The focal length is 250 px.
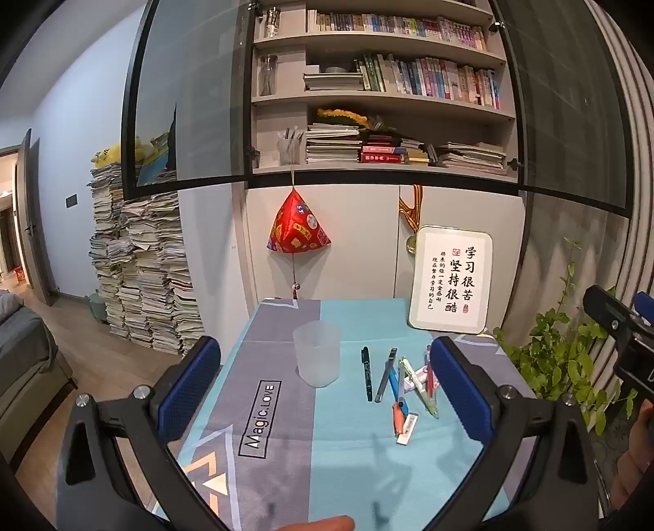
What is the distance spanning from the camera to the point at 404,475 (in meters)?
0.23

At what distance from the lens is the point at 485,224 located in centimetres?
78.5

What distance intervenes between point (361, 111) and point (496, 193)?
1.998 ft

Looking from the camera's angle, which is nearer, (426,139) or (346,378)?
(346,378)

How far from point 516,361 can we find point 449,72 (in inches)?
43.39

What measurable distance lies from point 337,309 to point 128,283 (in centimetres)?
119.2

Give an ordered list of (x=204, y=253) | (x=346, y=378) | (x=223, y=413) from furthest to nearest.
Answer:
1. (x=204, y=253)
2. (x=346, y=378)
3. (x=223, y=413)

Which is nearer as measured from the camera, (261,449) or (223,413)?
(261,449)

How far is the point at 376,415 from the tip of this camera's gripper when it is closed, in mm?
292

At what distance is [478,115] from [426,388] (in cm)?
100.7

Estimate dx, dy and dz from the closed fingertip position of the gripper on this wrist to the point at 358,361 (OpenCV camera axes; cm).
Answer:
(5.9, 14.8, 33.0)

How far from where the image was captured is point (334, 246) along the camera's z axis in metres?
0.85

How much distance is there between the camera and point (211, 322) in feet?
3.08

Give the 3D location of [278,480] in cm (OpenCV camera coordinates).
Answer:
(-6.3, 27.0, 22.7)

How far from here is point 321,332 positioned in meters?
0.42

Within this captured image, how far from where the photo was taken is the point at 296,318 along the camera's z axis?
23.99 inches

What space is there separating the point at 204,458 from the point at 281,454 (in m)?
0.11

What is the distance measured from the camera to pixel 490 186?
29.77 inches

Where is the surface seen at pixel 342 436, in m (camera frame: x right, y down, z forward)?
(0.020, 0.244, 0.300)

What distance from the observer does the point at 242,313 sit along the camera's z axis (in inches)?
35.76

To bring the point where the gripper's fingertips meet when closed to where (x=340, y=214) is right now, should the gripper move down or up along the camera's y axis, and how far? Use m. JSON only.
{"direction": "up", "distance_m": 0.206}

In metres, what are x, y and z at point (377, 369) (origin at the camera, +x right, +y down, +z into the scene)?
(0.091, 0.191, 0.435)

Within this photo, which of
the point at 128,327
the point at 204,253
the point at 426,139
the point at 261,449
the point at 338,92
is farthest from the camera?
the point at 128,327

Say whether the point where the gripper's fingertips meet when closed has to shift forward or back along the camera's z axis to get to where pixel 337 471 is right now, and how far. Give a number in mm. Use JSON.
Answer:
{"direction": "forward", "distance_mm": 112}

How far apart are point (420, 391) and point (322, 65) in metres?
1.17

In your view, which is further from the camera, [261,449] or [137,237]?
[137,237]

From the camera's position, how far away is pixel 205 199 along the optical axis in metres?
0.76
